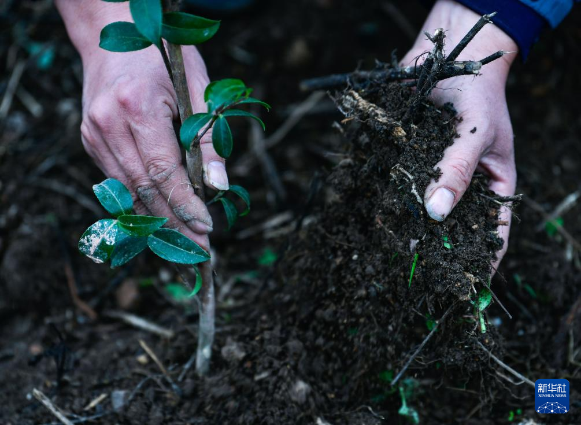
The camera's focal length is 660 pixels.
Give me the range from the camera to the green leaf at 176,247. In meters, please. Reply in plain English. From the lens, the green leaf at 176,247 is about 0.428 m away.
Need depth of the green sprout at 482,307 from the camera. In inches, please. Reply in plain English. The estimated depth of the green sprout at 482,307 from the camera is 17.7 in.
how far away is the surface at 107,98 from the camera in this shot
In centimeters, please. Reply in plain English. From the viewpoint of this photo, the surface at 107,98 is 47.6 cm away.
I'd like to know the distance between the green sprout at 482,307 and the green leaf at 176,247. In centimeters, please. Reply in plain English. The green sprout at 482,307 and the green leaf at 176,247 sit about 21.0 cm from each other.
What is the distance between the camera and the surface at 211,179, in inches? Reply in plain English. The surface at 211,179 is at a depth of 17.8 in.
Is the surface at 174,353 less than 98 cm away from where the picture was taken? yes
